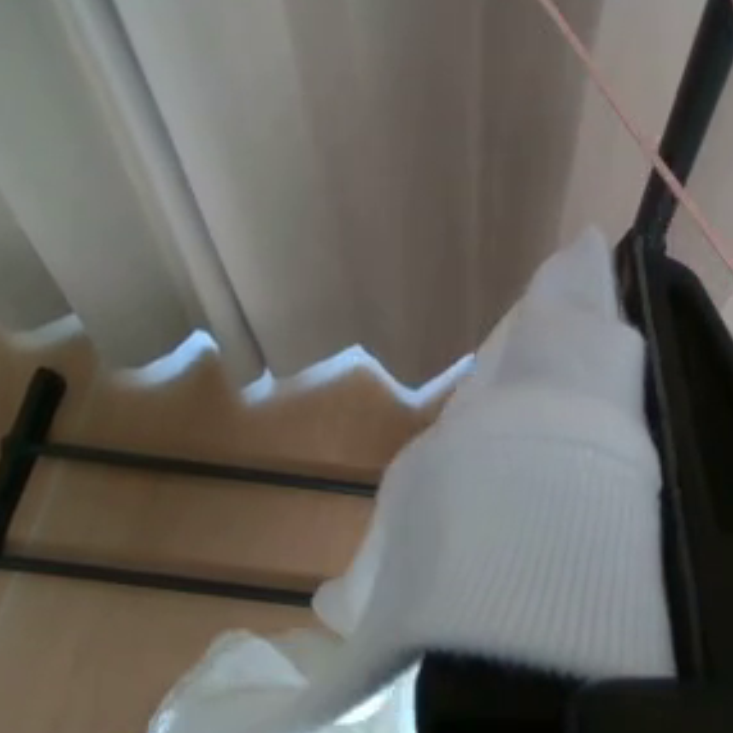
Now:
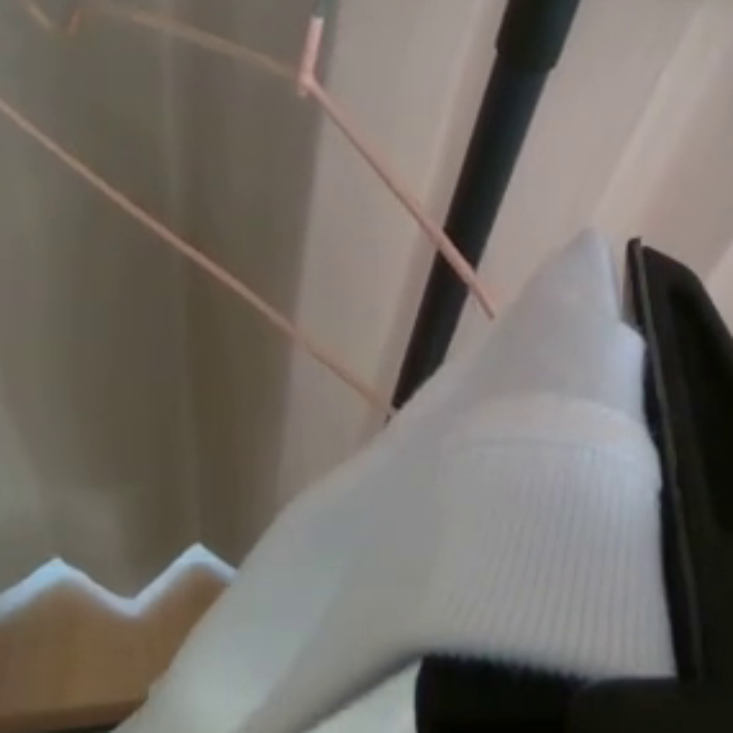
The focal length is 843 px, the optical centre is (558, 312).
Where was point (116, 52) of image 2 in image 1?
out of view
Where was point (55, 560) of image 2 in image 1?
[356, 346]
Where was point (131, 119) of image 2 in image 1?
out of view
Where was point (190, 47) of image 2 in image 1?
out of view
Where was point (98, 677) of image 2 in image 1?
[381, 451]
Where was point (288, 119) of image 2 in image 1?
out of view
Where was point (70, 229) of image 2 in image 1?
[386, 10]
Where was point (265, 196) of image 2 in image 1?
out of view
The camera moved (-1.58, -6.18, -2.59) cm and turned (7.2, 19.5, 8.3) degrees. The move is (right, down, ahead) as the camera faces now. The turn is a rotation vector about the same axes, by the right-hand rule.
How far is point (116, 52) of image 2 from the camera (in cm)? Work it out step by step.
Same point in image 1: out of view, so can't triangulate
Depth ≈ 55.9 cm
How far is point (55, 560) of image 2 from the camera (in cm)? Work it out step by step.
Same point in image 1: (356, 346)
Lens distortion: too large to triangulate
Depth ≈ 114.1 cm
